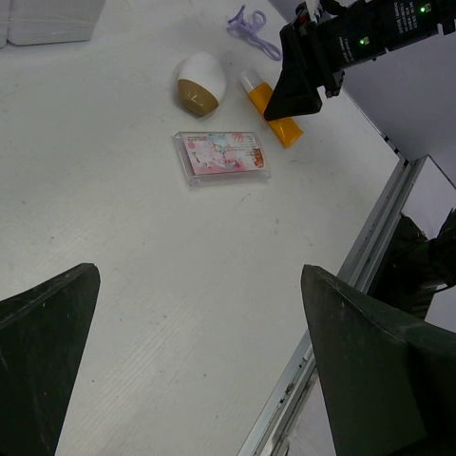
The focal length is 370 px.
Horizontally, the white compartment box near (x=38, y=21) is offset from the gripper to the left.
